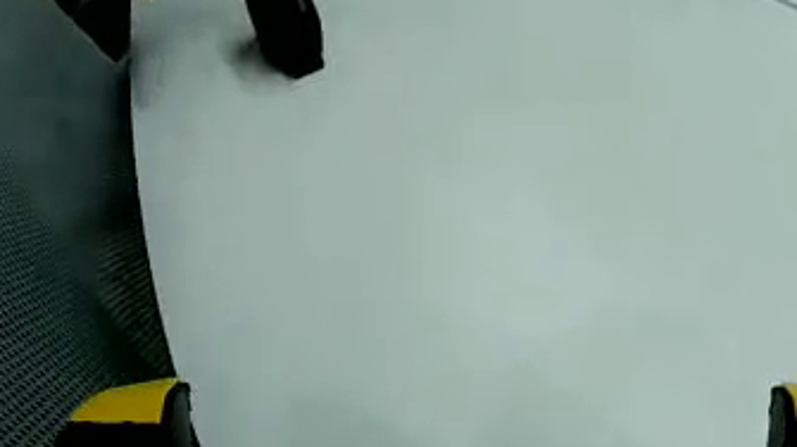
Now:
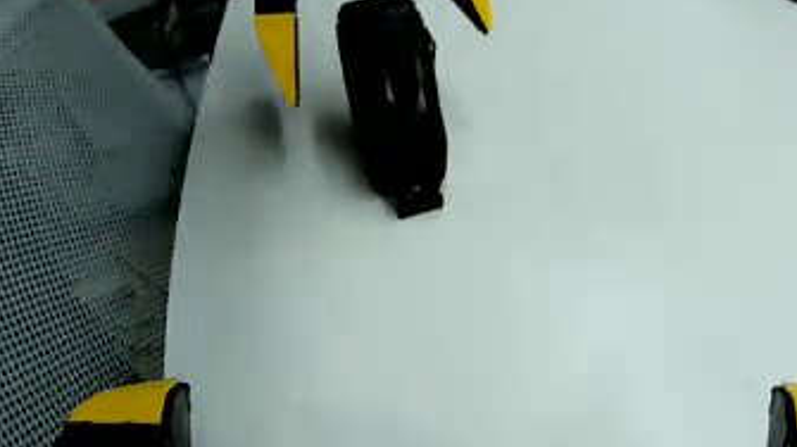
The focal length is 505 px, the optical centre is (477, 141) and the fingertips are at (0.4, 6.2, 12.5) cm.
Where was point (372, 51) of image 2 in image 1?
out of view
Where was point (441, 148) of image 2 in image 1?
[318, 28]
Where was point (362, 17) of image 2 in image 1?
out of view
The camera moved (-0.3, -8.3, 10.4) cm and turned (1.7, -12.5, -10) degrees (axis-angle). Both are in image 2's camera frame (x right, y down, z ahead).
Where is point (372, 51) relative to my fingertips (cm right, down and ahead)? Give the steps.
In image 1: out of view, so can't triangulate
Depth ≈ 24.2 cm
Right of the camera ≈ -5.2 cm
Down from the camera ≈ -4.4 cm
Offset = (right, down, depth) − fingertips = (-5.2, -4.4, 24.2) − (0.4, 6.2, 12.5) = (-5.6, -10.6, 11.7) cm
Between the fingers? no
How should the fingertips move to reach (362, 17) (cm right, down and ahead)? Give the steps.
In image 1: out of view, so can't triangulate
Depth ≈ 24.9 cm
Right of the camera ≈ -5.9 cm
Down from the camera ≈ -6.3 cm
Offset = (right, down, depth) − fingertips = (-5.9, -6.3, 24.9) − (0.4, 6.2, 12.5) = (-6.3, -12.5, 12.4) cm
Between the fingers? no
